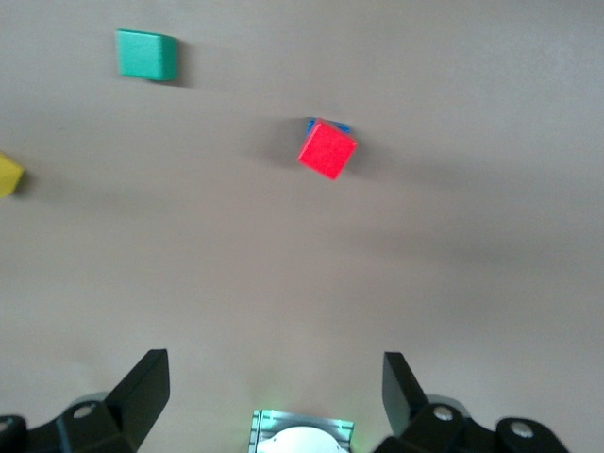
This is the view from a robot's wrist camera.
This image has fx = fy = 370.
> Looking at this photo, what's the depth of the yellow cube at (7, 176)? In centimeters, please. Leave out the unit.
49.5
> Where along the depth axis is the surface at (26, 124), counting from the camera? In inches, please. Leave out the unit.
19.6
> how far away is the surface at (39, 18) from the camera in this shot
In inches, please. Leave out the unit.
17.6
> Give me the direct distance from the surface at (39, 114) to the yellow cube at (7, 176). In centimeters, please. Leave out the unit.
9.5
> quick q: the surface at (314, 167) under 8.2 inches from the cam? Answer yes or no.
No.
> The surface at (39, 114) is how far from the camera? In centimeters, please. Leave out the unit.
49.3
